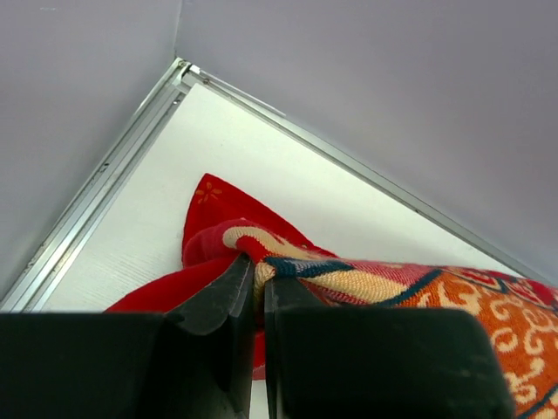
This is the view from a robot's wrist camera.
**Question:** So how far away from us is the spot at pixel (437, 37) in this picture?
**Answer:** The spot at pixel (437, 37) sits about 39.6 cm away.

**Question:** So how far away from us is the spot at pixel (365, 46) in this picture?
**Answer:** The spot at pixel (365, 46) sits about 44.2 cm away.

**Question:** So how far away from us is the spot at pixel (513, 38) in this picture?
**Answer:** The spot at pixel (513, 38) sits about 36.5 cm away.

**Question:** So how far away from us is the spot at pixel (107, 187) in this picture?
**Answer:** The spot at pixel (107, 187) sits about 49.6 cm away.

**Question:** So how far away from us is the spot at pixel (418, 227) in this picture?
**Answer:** The spot at pixel (418, 227) sits about 63.7 cm away.

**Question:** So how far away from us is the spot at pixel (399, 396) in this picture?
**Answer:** The spot at pixel (399, 396) sits about 2.9 cm away.

